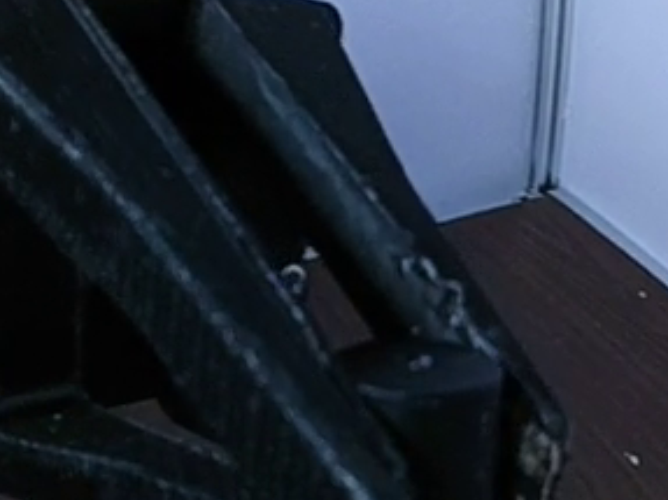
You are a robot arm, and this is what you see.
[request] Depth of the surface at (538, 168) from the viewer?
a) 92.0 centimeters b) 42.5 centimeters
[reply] a)
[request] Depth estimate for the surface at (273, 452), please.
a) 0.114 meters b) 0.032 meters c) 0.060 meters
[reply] c)
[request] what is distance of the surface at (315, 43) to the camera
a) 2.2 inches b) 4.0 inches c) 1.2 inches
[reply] b)
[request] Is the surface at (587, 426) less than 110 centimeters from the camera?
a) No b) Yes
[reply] b)
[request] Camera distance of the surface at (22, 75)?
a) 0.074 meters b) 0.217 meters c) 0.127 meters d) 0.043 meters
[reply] a)
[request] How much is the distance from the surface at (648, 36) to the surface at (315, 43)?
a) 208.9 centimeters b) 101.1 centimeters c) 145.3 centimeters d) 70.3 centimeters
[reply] d)
